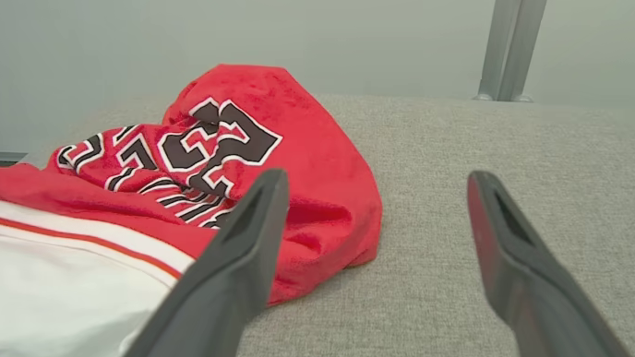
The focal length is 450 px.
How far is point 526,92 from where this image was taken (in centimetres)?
71.9

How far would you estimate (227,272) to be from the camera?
0.079 meters

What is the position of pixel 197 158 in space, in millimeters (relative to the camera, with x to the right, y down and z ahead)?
(-75, -13, 293)

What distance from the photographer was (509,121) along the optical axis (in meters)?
0.390

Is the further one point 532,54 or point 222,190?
point 532,54

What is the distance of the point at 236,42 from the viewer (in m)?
0.723

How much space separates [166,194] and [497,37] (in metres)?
0.590

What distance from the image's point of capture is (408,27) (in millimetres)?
678

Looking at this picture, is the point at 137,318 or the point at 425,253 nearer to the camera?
the point at 137,318

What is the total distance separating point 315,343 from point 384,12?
57.0cm

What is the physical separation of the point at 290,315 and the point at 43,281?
0.112 m

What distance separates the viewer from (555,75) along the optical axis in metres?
0.696

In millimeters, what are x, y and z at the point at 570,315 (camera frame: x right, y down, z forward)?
(36, 20, 61)

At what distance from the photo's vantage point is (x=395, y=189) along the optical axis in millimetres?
303

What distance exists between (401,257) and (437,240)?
0.027 metres

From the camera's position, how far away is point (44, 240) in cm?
24.3

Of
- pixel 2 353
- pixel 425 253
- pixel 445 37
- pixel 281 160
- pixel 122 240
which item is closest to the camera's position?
pixel 2 353

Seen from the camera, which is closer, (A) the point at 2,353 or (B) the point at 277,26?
(A) the point at 2,353

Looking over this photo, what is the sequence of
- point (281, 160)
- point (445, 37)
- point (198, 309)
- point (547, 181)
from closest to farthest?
point (198, 309), point (281, 160), point (547, 181), point (445, 37)

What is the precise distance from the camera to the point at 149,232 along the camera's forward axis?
24.1 centimetres

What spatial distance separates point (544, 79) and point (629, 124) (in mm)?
348

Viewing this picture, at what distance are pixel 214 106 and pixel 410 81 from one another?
50.0cm

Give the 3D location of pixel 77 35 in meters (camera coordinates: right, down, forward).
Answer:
(-0.384, -0.231, 0.744)
